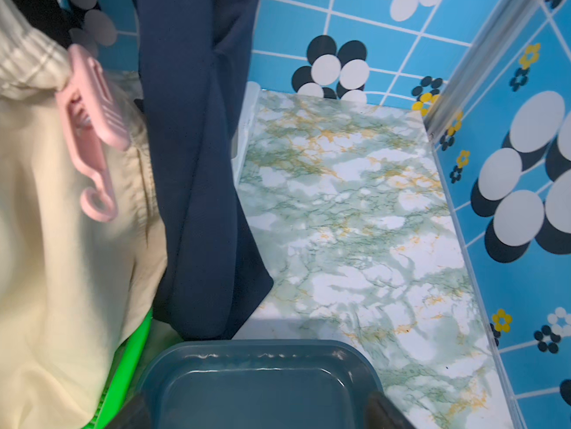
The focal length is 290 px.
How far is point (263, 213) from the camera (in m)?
0.472
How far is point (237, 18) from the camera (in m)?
0.133
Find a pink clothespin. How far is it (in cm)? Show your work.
Location: (90, 114)
Opposite edges: (65, 138), (123, 125)
Apparent size = √((123 − 65)² + (138 − 125)²) = 59 px
Actual size ≈ 2.5 cm
Distance from the camera = focal length × actual size / apparent size = 290 × 2.5 / 59 = 12.3 cm
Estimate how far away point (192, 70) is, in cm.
13.1
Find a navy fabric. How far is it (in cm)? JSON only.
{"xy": [195, 21], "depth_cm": 11.9}
